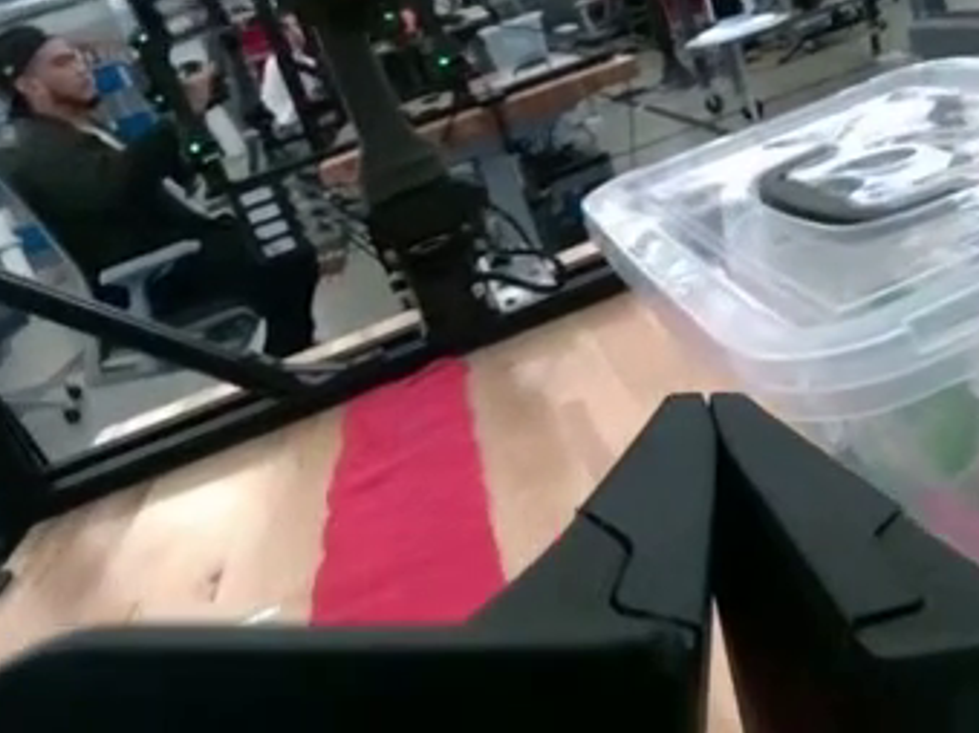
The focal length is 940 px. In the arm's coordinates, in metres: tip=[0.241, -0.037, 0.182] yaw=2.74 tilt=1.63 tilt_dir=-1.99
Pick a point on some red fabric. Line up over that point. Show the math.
Red fabric: pixel (408, 569)
Where the gripper would land: below the image
Gap right in the image ≈ -0.186 m
Gap up in the image ≈ 0.321 m
Image right, in the arm's axes = (cos(yaw), sin(yaw)) = (cos(2.74), sin(2.74)) = (-0.920, 0.391)
Image up, in the arm's axes = (-sin(yaw), cos(yaw)) = (-0.391, -0.920)
Move = gap right × image right + gap up × image up = -0.186 × (-0.920, 0.391) + 0.321 × (-0.391, -0.920) = (0.046, -0.368) m
New position = tip + move = (0.241, -0.037) + (0.046, -0.368) = (0.287, -0.405) m
Distance to move = √(0.046² + (-0.368)²) = 0.371 m
Lined up before the move (within 0.02 m)? 0.371 ≥ 0.02, so no
